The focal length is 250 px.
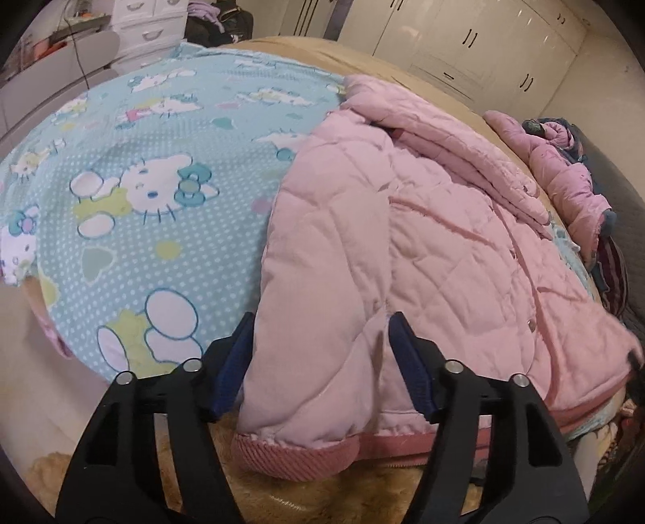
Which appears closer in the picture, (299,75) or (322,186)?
(322,186)

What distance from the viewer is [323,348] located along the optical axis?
0.094 m

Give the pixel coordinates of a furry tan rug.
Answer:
(282, 496)

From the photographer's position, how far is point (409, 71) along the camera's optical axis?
190.7cm

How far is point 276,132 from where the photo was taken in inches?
10.15

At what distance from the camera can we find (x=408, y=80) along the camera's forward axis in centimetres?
99.2

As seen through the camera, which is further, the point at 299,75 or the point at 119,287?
the point at 299,75

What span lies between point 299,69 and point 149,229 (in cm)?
50.3

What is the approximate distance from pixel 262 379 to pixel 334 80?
0.577m

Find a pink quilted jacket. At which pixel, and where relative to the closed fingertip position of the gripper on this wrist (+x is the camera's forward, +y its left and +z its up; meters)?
[423,250], offset (0.040, -0.074, 0.039)

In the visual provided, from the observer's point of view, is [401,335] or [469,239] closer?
[401,335]

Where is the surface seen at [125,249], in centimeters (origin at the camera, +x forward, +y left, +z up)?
(12.5, 12.8, 0.5)

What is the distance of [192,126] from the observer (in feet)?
0.722

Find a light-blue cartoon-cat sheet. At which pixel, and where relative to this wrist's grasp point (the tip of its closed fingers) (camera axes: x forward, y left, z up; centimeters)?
[161,181], offset (3.4, 13.0, 9.5)

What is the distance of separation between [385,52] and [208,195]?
2679 millimetres

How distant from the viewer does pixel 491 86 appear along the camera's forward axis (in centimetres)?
168.4

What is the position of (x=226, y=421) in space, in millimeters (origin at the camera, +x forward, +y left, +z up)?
(96, 47, -81)

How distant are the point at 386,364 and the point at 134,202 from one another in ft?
0.672

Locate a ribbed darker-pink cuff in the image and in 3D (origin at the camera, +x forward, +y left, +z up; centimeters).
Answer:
[294,456], at (6.9, 1.0, -7.3)

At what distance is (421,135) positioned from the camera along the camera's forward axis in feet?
0.969

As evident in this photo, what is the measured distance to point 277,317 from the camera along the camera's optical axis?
0.098m
